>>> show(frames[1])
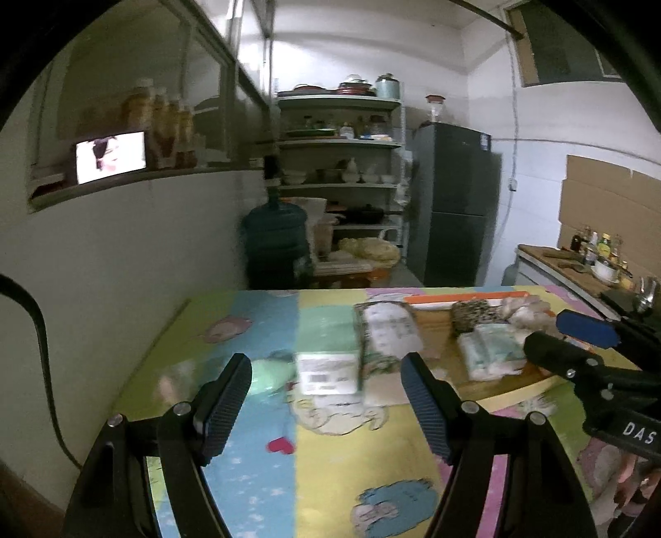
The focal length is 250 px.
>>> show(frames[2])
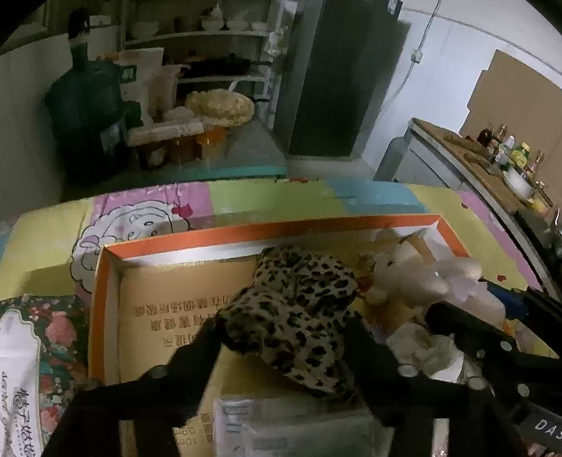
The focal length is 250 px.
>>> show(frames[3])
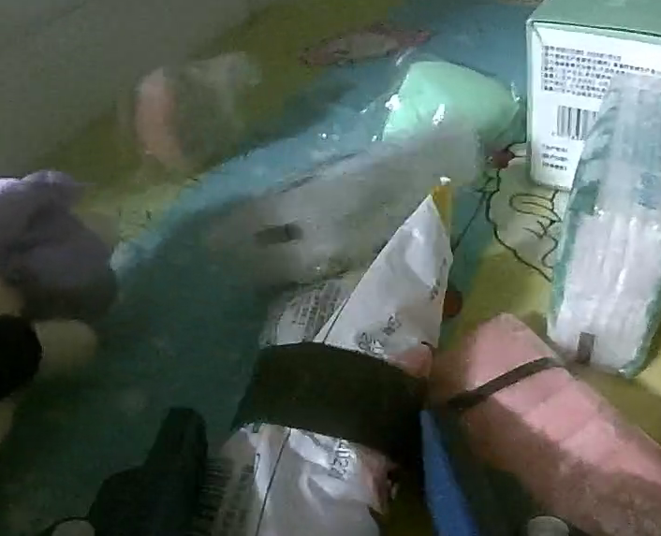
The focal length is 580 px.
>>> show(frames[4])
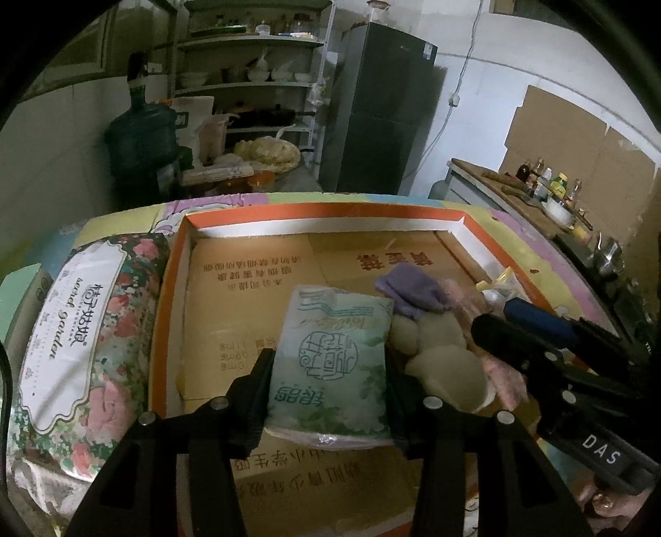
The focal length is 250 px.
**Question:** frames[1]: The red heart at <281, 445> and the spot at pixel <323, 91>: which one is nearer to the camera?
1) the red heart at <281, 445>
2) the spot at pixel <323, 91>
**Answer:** 1)

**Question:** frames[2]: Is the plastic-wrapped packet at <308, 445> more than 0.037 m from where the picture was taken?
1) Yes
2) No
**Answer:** 1)

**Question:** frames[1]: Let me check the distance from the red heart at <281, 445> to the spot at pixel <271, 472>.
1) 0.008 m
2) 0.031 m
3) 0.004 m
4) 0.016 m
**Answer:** 2)

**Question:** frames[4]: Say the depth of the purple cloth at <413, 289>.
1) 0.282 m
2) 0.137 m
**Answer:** 2)

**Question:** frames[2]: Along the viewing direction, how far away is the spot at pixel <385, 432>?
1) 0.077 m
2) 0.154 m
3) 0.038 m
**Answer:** 1)

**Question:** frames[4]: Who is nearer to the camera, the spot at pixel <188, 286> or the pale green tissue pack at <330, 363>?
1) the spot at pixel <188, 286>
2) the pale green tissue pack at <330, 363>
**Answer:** 2)

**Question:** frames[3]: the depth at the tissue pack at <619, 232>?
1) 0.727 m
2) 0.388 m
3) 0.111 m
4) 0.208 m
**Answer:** 3)

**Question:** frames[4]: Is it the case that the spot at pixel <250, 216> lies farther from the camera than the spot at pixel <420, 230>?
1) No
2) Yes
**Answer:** 1)

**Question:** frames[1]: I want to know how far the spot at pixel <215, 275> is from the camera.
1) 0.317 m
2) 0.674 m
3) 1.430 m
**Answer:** 2)

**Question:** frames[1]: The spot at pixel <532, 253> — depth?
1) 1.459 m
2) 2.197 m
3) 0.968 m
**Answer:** 3)

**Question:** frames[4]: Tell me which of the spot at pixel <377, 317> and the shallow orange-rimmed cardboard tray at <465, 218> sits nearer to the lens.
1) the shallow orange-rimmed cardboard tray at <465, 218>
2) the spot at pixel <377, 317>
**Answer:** 2)

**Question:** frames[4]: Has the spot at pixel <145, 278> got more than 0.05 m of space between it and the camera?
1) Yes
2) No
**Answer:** 1)

